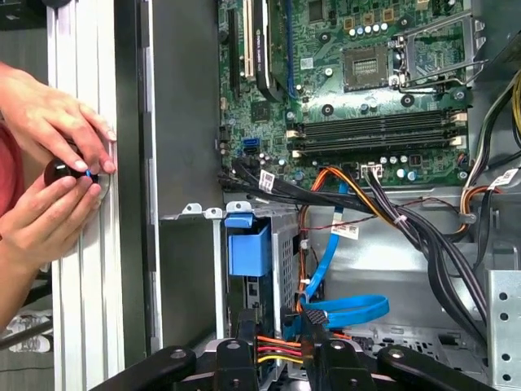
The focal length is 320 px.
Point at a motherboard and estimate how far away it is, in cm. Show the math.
Position in the image: (348, 85)
Endpoints: (221, 93), (470, 93)
Apparent size = 470 − 221 = 249 px
True size ≈ 25.1 cm
Distance from the camera = focal length × true size / apparent size = 320 × 25.1 / 249 = 32.3 cm
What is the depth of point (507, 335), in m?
0.159
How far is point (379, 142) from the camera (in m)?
0.305
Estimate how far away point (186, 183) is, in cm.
28.5
